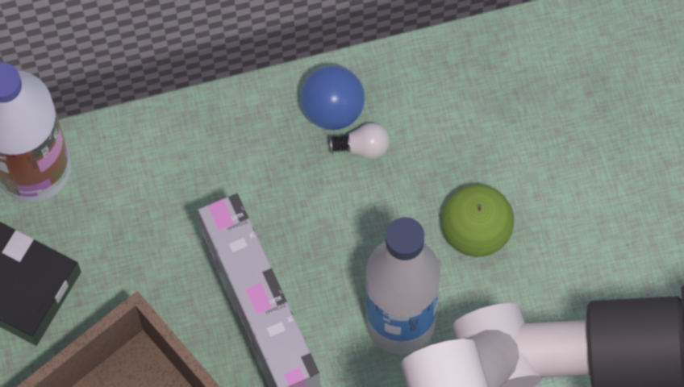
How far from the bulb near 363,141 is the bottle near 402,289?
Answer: 0.7 ft
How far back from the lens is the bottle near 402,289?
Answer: 6.4 ft
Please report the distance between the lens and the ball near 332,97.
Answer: 6.9 ft
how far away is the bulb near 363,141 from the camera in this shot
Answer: 7.0 ft
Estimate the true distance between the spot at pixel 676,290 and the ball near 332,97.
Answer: 1.1 ft
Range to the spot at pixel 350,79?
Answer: 7.0 ft
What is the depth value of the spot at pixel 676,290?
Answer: 6.9 ft
